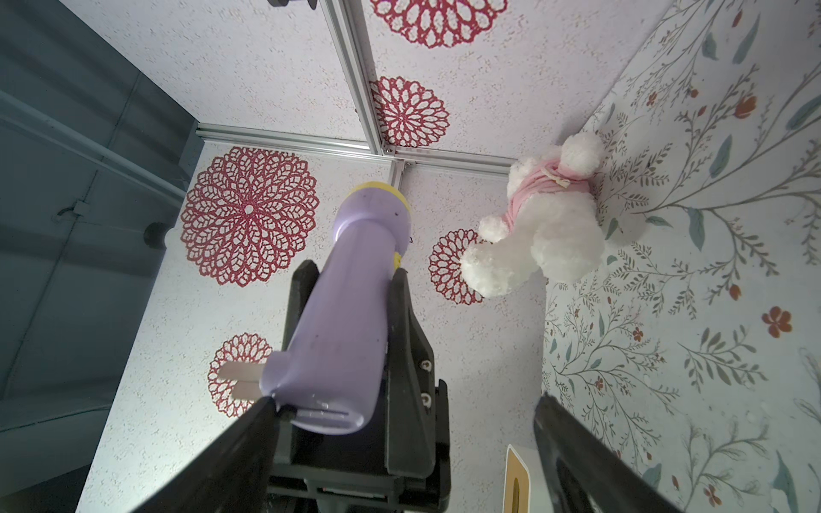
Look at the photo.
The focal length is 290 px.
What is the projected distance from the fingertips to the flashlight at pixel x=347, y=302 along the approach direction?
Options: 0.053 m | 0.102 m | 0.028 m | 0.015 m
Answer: 0.028 m
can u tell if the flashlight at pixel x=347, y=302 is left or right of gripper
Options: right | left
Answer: left
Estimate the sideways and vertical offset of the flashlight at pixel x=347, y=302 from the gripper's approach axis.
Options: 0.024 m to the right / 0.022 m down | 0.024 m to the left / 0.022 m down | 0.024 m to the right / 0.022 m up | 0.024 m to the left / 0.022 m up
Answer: 0.024 m to the left / 0.022 m up
